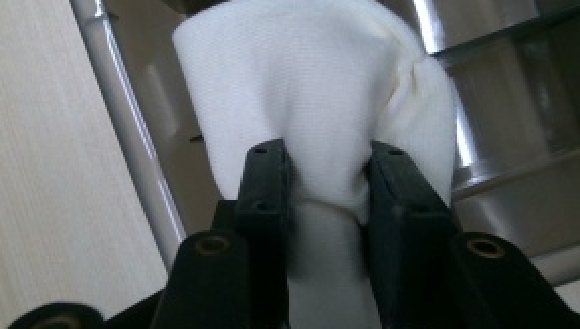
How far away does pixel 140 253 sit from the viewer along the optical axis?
198 mm

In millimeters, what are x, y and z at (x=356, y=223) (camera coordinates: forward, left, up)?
(95, -14, -12)

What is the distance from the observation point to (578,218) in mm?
129

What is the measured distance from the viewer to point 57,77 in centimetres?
19.5

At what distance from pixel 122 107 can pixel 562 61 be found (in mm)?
174

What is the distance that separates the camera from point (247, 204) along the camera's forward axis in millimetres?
74

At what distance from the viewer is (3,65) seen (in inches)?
7.69

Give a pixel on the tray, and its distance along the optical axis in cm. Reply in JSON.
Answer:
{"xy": [104, 53], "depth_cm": 11.2}

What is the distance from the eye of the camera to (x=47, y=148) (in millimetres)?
197

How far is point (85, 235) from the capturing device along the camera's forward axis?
19.9cm

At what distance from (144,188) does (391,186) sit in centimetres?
6.6

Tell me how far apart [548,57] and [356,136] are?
0.460ft

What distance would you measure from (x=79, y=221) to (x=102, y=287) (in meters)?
0.03

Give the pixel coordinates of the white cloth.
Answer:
(312, 91)

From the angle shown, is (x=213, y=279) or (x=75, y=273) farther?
(x=75, y=273)

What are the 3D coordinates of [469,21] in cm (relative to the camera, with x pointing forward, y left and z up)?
(18.6, -7.7, 6.2)

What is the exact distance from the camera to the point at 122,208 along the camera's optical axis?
0.20 m

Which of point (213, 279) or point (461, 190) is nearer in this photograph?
point (213, 279)

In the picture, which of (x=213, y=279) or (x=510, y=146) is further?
(x=510, y=146)
